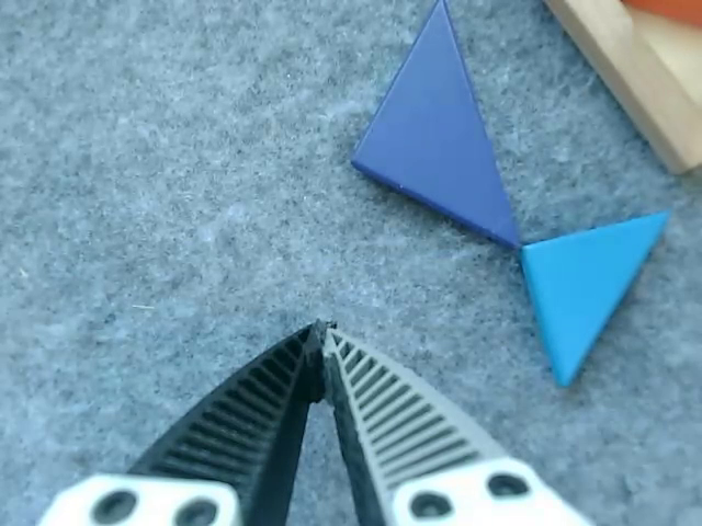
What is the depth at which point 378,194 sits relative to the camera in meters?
0.133

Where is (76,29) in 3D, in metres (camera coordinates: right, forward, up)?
(-0.084, 0.152, 0.072)

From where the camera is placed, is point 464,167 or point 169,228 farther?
point 169,228

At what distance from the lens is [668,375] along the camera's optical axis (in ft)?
0.385

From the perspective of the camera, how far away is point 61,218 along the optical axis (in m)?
0.149

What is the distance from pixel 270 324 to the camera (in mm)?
136

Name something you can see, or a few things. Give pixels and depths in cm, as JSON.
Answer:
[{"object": "light blue triangle", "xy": [581, 285], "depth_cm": 11.4}, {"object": "dark blue triangle", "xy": [439, 144], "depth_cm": 12.2}]

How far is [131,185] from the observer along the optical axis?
145 mm

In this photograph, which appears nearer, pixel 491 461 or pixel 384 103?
pixel 491 461

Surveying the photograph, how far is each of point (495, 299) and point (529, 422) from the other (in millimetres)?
31

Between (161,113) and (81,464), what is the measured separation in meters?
0.104

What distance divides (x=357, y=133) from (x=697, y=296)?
93mm

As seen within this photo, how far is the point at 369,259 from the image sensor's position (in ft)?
0.434

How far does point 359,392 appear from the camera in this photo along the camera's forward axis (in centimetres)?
9.8

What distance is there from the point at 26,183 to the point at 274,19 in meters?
0.090

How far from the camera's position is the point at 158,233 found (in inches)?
5.64

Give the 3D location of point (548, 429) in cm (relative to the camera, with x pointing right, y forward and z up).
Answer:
(4.8, 12.1, -4.0)

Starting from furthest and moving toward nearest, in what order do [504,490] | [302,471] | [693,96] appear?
[302,471] > [693,96] > [504,490]
